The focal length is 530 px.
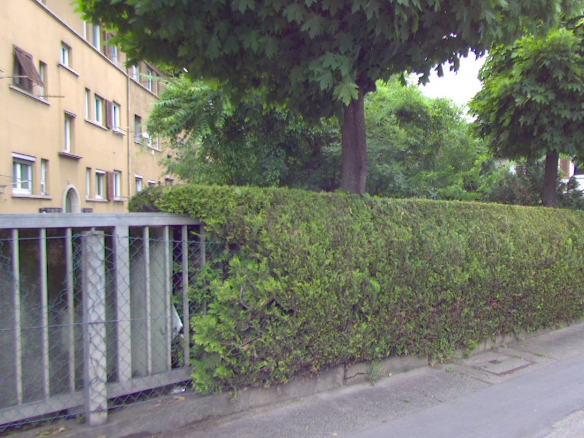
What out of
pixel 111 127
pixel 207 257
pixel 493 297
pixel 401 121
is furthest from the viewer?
pixel 111 127

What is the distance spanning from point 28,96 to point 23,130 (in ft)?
3.49

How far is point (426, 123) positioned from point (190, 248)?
10.1 m

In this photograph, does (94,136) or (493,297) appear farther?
(94,136)

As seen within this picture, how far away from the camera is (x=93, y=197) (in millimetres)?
21524

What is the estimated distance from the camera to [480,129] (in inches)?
325

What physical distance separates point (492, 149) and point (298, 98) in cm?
515

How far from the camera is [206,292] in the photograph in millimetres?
3684

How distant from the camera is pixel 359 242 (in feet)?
14.3

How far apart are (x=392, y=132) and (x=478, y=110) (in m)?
4.80

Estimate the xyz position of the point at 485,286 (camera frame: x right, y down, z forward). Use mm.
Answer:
(2091, 698, 5626)

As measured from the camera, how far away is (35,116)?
1683 cm

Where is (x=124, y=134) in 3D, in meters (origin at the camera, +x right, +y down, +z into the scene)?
(-7.85, -3.84, 25.65)

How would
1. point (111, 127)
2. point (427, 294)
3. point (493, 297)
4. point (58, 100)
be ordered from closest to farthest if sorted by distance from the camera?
point (427, 294)
point (493, 297)
point (58, 100)
point (111, 127)

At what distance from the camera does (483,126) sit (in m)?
8.34

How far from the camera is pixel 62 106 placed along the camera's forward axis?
61.1 feet

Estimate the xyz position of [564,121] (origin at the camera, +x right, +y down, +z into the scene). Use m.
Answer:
(3.68, -1.26, 7.00)

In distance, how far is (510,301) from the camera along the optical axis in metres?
6.01

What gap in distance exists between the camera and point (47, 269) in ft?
10.1

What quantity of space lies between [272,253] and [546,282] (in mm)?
4239

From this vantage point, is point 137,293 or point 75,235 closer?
point 75,235

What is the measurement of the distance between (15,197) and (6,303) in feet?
45.9

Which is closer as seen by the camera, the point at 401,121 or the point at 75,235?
the point at 75,235
